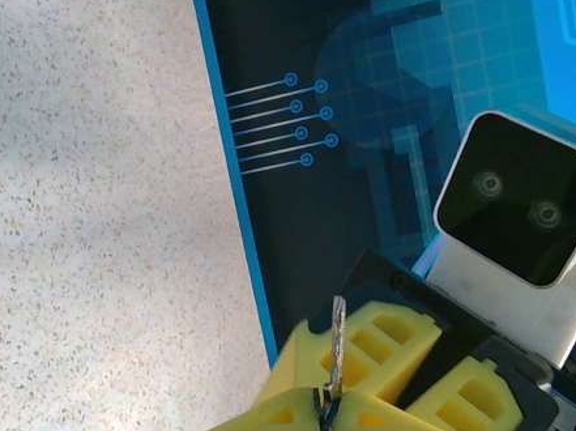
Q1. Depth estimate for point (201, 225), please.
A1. The camera is 559 mm from point (201, 225).

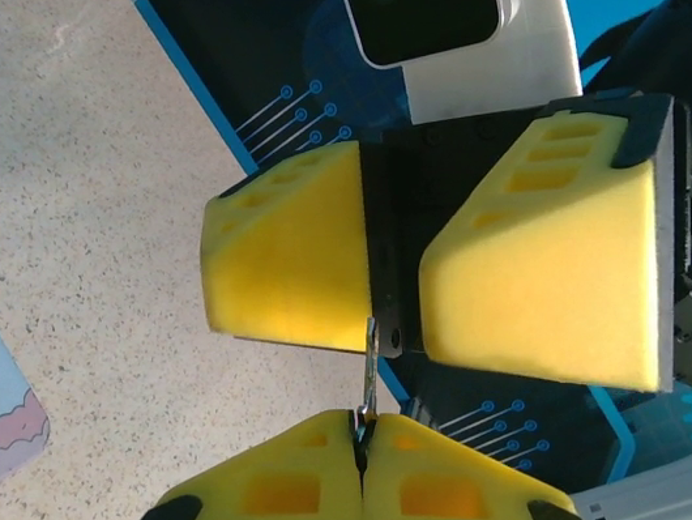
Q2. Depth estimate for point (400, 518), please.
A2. The camera is 59 mm from point (400, 518).

